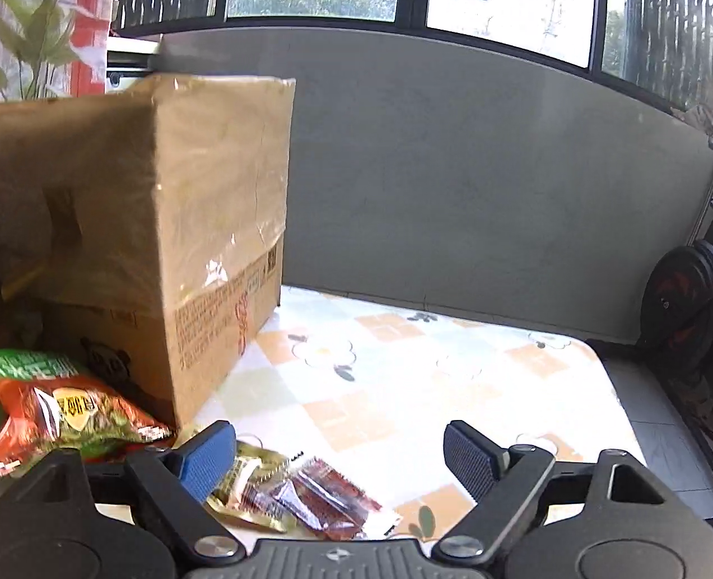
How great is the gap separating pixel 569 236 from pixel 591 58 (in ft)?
2.404

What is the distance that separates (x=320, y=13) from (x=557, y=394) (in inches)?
60.87

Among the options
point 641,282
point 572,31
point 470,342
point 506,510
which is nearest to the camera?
point 506,510

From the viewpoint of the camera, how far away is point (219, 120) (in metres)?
0.219

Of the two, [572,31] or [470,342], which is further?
[572,31]

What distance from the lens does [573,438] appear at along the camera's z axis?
298 mm

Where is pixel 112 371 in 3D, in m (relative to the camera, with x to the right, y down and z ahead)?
(-0.160, 0.051, 0.237)

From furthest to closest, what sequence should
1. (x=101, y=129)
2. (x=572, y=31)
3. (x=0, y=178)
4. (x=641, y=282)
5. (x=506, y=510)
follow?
(x=641, y=282), (x=572, y=31), (x=0, y=178), (x=101, y=129), (x=506, y=510)

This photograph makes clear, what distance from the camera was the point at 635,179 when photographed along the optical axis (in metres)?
1.311

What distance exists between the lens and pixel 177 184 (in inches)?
7.74

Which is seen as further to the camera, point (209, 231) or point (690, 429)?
point (690, 429)

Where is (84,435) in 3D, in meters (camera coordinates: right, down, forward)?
(-0.146, 0.076, 0.180)

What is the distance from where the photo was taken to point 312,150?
143.1 cm

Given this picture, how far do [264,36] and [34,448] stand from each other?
1503 mm

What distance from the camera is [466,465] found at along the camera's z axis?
0.108 m

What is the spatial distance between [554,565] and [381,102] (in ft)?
4.793

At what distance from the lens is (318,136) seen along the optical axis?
4.622 ft

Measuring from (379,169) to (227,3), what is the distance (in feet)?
3.046

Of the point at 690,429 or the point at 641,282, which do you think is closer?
the point at 690,429

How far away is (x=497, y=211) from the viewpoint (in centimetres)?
145.4

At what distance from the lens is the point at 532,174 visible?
4.523ft

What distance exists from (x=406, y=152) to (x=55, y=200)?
132.9 centimetres

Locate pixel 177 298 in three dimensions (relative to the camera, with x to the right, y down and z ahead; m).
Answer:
(-0.100, 0.004, 0.220)
